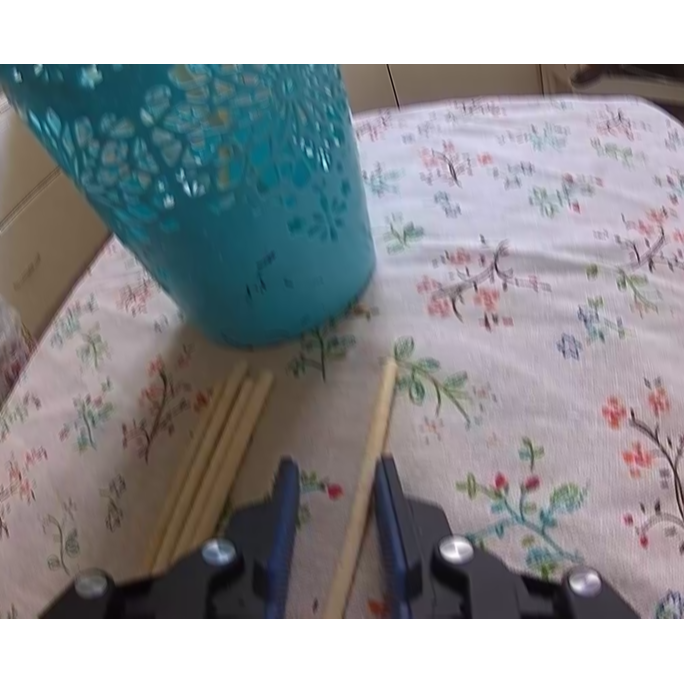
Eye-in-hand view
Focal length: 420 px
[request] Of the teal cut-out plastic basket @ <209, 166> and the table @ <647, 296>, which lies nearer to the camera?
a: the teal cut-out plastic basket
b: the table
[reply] a
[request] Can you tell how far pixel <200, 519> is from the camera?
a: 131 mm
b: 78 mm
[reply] a
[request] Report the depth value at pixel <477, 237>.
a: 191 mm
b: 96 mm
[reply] a
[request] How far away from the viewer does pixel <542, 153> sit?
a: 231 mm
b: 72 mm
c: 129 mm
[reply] a
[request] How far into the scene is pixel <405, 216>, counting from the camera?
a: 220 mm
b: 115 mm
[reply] a
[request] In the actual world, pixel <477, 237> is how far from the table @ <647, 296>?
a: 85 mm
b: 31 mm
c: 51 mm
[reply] a
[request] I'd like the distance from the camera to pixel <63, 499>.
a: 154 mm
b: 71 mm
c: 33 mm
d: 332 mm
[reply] a
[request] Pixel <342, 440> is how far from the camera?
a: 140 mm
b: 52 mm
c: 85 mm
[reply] a
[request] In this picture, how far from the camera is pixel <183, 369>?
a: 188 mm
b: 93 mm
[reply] a
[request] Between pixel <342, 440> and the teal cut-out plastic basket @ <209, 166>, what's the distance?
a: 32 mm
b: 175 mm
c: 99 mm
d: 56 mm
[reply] c
